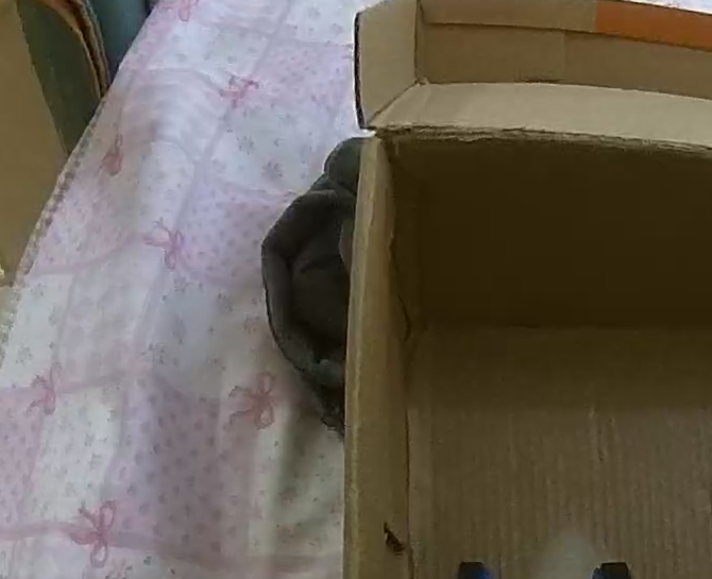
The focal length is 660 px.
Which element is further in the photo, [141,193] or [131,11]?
[131,11]

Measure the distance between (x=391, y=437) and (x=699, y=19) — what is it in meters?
0.260

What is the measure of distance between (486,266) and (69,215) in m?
0.256

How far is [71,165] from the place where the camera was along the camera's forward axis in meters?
0.388

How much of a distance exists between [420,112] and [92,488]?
180 millimetres

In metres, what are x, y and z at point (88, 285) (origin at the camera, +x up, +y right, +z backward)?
(0.007, -0.132, -0.304)

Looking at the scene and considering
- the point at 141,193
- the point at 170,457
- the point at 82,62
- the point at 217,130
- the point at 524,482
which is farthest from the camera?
the point at 82,62

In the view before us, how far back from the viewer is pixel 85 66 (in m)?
0.401

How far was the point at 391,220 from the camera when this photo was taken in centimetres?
16.2

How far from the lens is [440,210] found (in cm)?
16.8

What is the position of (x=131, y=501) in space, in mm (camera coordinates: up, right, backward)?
(-73, -87, -226)

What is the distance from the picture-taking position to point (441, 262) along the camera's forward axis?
192 millimetres

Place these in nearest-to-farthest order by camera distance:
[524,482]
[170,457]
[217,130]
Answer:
[524,482], [170,457], [217,130]

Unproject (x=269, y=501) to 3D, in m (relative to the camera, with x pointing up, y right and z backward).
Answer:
(-0.077, -0.035, -0.236)

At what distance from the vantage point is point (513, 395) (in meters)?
0.218

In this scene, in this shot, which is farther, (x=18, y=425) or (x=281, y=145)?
(x=281, y=145)

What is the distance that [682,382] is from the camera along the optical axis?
0.211 m

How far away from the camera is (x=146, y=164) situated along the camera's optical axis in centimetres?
32.7

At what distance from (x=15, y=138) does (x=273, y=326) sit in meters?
0.644

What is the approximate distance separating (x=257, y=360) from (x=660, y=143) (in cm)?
18.8

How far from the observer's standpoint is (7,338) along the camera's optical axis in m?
0.314

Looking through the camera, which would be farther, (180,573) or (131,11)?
(131,11)

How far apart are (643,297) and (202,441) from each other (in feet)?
0.571
